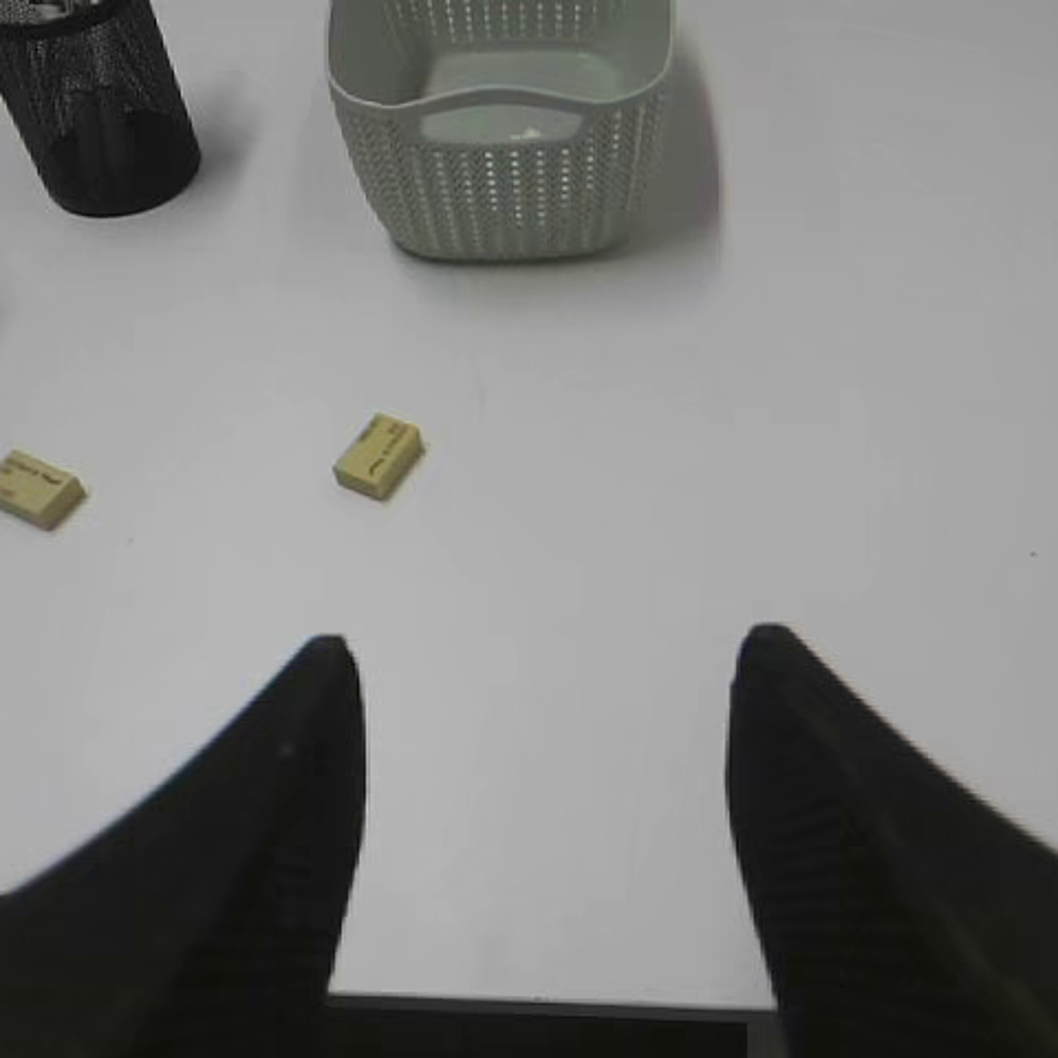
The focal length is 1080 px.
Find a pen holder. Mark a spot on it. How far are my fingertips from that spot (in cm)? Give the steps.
Where the fingertips would meet: pixel (552, 715), depth: about 12.1 cm
Pen holder: pixel (84, 100), depth: about 48.1 cm
Forward = object depth - fingertip depth = 48.1 - 12.1 = 36.0 cm
Right of the fingertips: about -20.9 cm
Down from the fingertips: about -19.7 cm
Total distance = sqrt(forward^2 + right^2 + down^2) = sqrt(36.0^2 + (-20.9)^2 + (-19.7)^2) = 46.1 cm
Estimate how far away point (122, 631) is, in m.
0.378
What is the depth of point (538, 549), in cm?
39.3
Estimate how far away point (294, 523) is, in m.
0.405
